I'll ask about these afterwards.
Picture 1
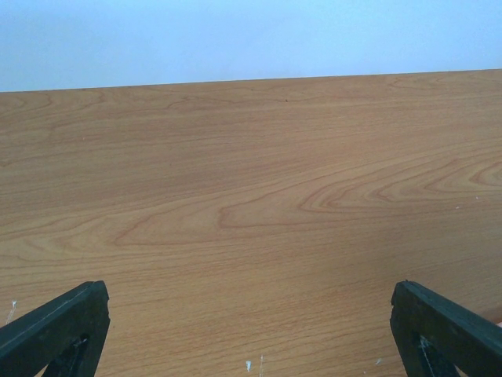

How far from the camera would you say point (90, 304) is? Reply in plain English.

Somewhere near 3.3 inches.

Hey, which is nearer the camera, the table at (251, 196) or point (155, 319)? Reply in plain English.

Point (155, 319).

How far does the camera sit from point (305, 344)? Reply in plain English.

11.2 inches.

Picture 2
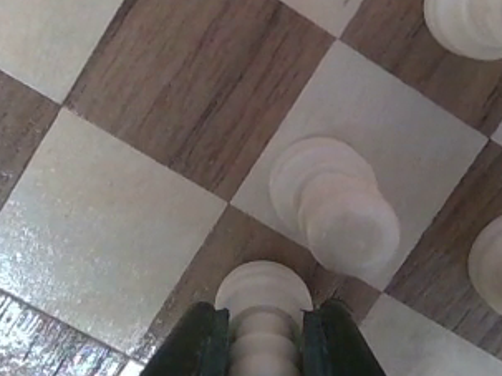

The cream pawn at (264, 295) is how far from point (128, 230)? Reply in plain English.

Somewhere around 0.9 inches.

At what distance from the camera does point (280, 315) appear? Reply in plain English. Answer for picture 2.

Close to 3.7 inches.

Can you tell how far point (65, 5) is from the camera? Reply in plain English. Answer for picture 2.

3.6 inches.

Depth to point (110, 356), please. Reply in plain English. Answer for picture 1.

The camera is 10.3 inches from point (110, 356).

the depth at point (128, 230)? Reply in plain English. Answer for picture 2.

4.1 inches or so.

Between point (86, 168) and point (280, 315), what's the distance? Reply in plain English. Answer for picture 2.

Around 1.4 inches.

